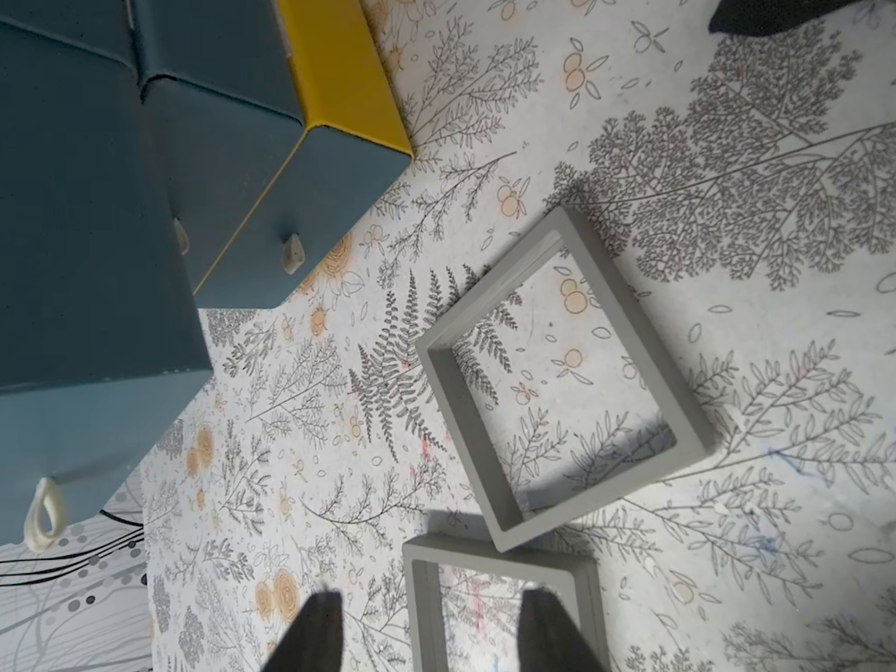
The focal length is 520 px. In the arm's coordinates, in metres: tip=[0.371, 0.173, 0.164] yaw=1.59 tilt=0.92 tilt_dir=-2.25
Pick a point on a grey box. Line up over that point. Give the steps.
Grey box: pixel (562, 232)
Going straight down, the gripper lands at: (708, 487)
Error right in the image ≈ -0.047 m
Error up in the image ≈ 0.097 m
Image right, in the arm's axes = (cos(yaw), sin(yaw)) = (cos(1.59), sin(1.59)) = (-0.019, 1.000)
Image up, in the arm's axes = (-sin(yaw), cos(yaw)) = (-1.000, -0.019)
Move = error right * image right + error up * image up = -0.047 * (-0.019, 1.000) + 0.097 * (-1.000, -0.019) = (-0.096, -0.049) m
Target = tip + move = (0.371, 0.173) + (-0.096, -0.049) = (0.275, 0.124) m
Distance to move = sqrt((-0.096)^2 + (-0.049)^2) = 0.108 m
Lined up already (within 0.02 m)? 0.108 >= 0.02, so no
